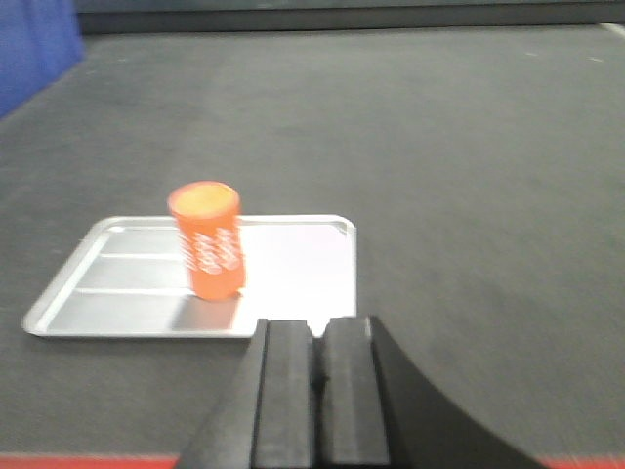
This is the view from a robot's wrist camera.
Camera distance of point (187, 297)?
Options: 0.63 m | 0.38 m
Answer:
0.38 m
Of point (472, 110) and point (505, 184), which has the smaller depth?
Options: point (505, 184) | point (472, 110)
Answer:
point (505, 184)
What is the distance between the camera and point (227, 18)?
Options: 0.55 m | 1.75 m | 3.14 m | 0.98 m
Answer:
0.98 m
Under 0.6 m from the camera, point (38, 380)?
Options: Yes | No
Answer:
Yes
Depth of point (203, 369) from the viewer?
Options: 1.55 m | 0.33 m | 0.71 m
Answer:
0.33 m
